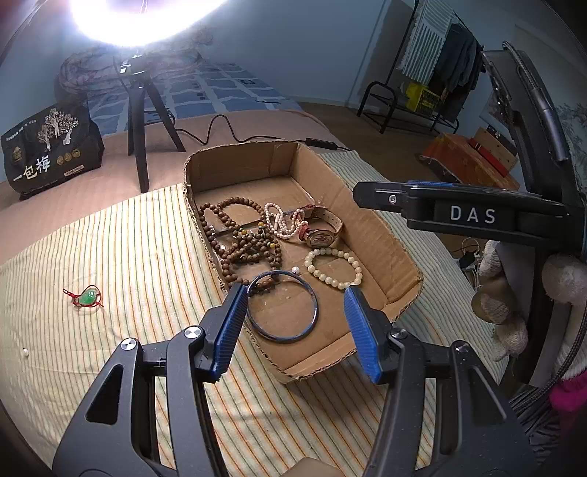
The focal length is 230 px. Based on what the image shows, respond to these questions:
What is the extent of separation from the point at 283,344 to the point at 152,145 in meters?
0.408

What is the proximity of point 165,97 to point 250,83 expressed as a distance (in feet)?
1.221

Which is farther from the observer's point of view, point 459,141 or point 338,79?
point 338,79

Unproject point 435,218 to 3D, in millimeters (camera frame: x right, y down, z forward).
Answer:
(62, -6, 85)

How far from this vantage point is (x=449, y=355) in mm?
61

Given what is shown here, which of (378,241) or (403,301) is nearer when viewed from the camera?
(403,301)

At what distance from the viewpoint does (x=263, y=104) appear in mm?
598

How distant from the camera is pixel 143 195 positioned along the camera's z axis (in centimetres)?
25.8

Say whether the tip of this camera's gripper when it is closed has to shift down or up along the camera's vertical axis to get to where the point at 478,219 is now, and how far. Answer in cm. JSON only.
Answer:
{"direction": "up", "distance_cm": 4.0}

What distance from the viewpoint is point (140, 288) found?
185 mm

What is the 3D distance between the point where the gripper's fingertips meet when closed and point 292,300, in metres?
0.087

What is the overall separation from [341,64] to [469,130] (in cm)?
182.4

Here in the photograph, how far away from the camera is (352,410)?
153mm

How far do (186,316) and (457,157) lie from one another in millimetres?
1621

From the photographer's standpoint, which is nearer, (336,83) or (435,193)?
(435,193)

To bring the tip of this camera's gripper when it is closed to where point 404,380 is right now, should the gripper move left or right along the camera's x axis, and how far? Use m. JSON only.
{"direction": "right", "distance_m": 0.034}

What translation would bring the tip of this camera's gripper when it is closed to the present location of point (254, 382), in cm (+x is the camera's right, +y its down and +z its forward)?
(-3.3, 9.3, 2.9)

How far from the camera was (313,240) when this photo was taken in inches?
9.94

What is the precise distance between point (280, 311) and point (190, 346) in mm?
142

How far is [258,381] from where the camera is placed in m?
0.160

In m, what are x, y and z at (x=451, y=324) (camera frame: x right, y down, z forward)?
(0.214, 0.127, 0.233)

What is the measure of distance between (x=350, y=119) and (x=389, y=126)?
39.5 cm

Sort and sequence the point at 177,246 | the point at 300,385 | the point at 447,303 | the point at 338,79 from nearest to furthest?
the point at 300,385 → the point at 177,246 → the point at 447,303 → the point at 338,79

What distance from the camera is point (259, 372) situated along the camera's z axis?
0.166 m

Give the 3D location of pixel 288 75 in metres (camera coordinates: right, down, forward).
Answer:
(-0.041, -1.196, 1.429)

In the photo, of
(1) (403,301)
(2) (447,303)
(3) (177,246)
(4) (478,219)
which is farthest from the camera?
(2) (447,303)

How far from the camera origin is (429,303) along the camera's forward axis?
0.811ft
